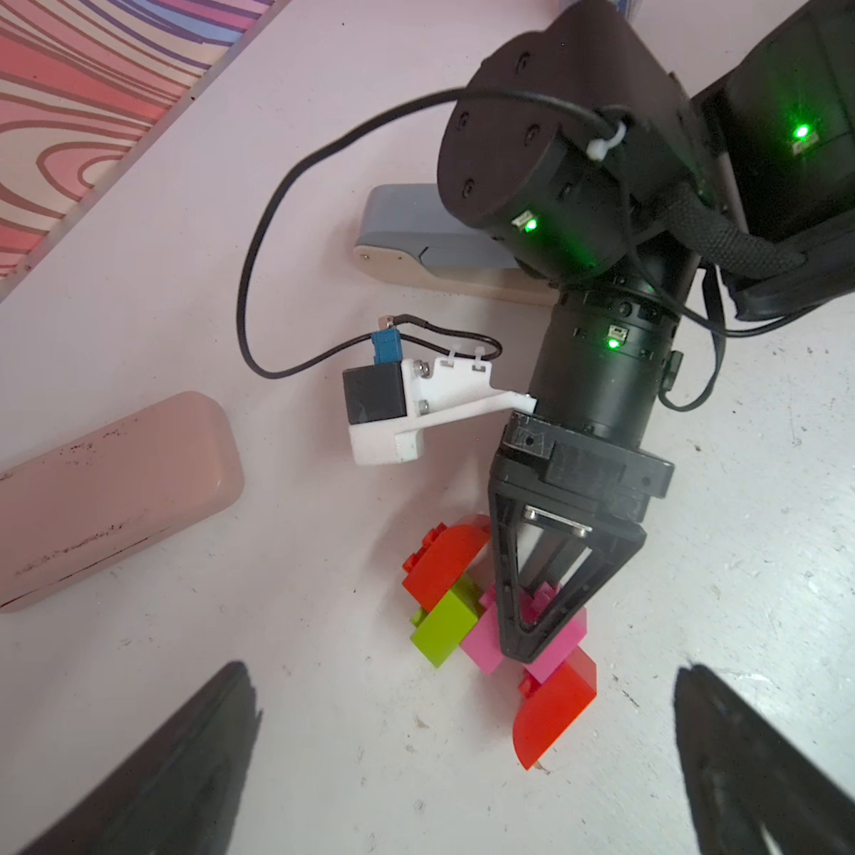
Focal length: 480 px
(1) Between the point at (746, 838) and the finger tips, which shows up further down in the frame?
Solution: the point at (746, 838)
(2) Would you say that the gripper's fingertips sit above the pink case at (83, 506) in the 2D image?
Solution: no
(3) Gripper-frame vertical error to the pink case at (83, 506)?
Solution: 2.9 in down
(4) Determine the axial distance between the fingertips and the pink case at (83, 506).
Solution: about 6.1 in
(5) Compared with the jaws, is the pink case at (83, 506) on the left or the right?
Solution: left
